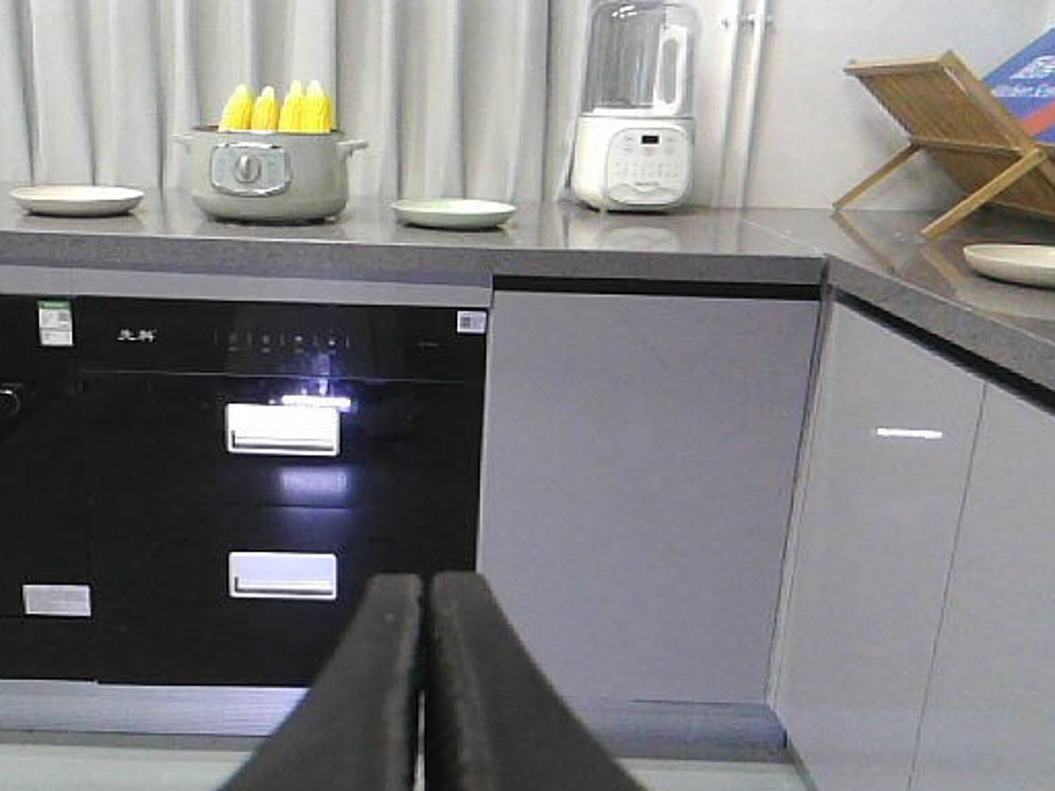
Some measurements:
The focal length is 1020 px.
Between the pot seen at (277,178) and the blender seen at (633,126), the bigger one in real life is the blender.
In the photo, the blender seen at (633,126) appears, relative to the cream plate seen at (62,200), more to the right.
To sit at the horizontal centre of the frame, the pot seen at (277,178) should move right.
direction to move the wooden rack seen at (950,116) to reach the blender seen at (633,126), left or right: left
